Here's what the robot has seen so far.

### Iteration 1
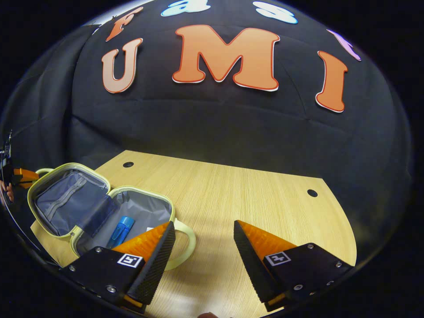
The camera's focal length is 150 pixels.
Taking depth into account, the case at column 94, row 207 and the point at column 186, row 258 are 28.0 cm apart.

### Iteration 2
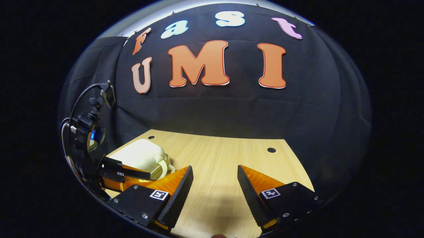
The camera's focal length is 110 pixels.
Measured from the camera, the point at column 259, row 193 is 6.7 cm away.
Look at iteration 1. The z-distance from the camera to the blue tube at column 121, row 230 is 26.8 cm.
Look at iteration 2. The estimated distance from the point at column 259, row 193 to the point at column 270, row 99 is 55.9 cm.
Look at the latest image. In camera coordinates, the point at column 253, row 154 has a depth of 51.0 cm.
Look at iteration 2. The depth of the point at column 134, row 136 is 80.1 cm.
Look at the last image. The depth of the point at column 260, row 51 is 39.6 cm.
